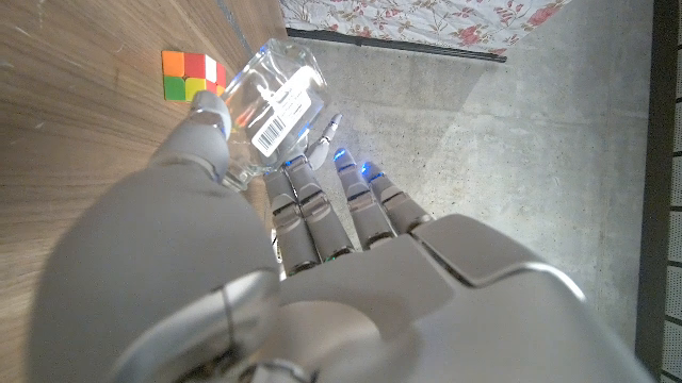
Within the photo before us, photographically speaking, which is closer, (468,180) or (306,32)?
(306,32)

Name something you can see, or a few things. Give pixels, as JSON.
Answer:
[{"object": "shaker", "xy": [272, 98]}]

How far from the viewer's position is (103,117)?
8.09 inches

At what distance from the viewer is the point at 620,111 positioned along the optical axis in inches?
40.49

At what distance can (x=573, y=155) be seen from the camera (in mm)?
1025

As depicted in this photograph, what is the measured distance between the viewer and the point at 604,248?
3.369 ft

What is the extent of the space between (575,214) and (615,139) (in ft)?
1.118

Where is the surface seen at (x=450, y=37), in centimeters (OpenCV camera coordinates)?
(41.4, -52.9, 86.2)

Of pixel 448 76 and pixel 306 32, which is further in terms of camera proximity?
pixel 448 76

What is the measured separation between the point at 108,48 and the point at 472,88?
1153 mm

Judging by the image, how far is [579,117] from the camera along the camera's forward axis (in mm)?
1026

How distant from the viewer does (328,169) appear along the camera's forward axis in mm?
977

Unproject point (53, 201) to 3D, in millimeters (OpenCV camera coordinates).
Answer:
(-205, 3, 174)

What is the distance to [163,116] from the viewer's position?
277 mm

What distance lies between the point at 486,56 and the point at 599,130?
0.585 m

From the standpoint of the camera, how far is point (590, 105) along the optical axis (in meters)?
1.027

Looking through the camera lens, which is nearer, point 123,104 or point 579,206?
point 123,104

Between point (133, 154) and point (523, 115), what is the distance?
4.269ft
